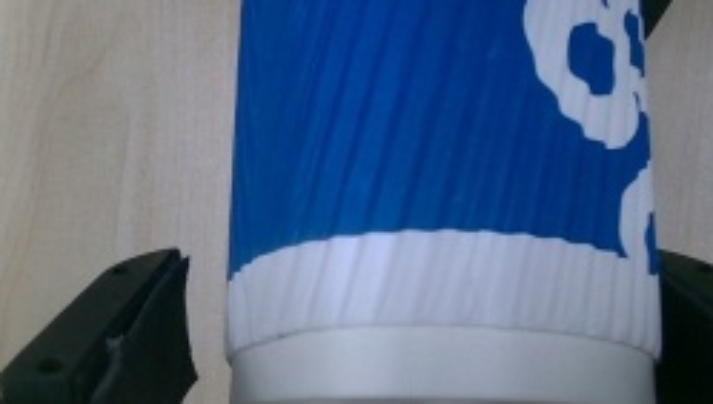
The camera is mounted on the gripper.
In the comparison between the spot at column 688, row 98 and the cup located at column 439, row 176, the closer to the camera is the cup located at column 439, row 176.
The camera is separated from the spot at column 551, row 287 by 6 cm.
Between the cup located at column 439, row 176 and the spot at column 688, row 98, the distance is 16 cm.
